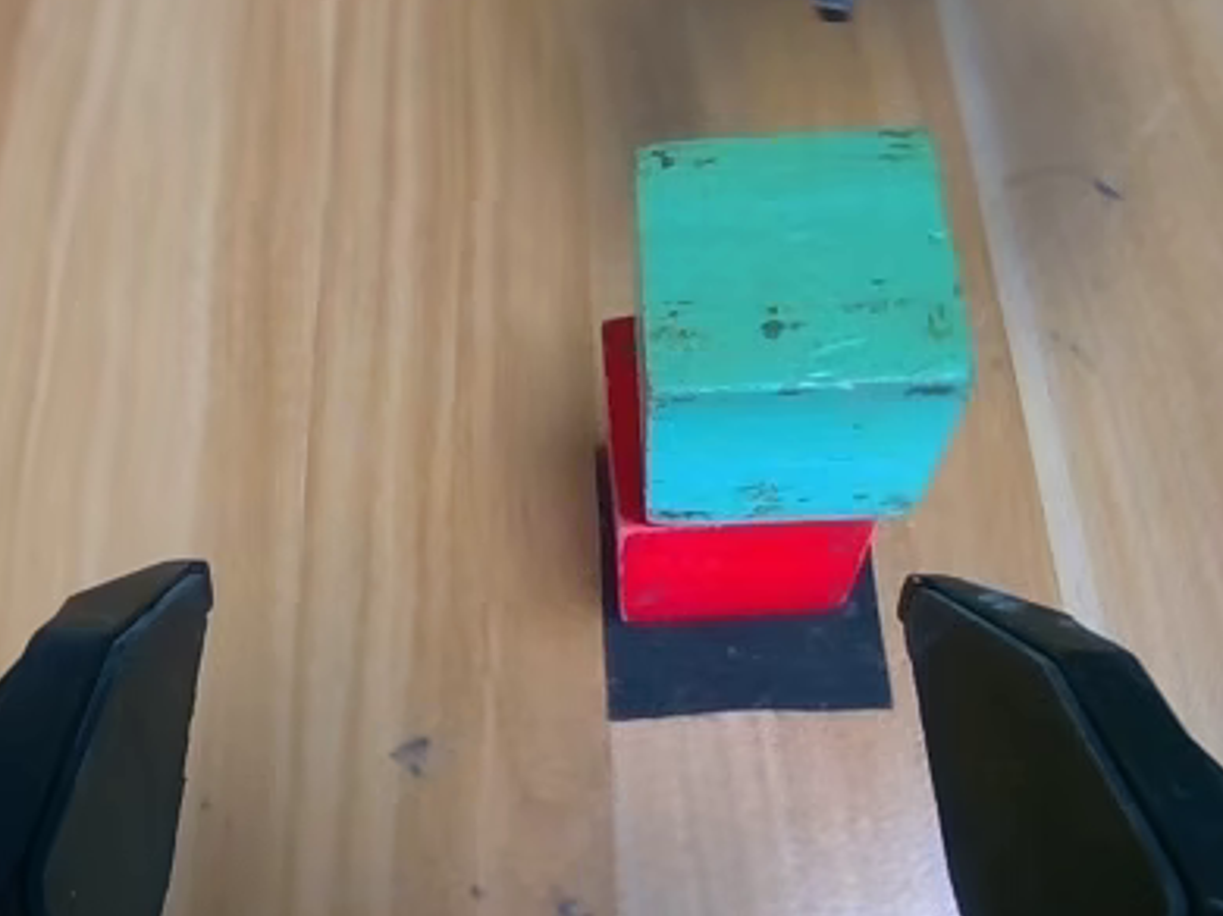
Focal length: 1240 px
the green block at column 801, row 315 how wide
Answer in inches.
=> 1.7 in.
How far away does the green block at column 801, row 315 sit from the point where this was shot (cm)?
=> 16.6 cm.
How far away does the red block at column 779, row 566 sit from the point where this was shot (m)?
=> 0.211 m.
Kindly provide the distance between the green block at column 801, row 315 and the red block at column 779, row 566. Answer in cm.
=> 5.7 cm.
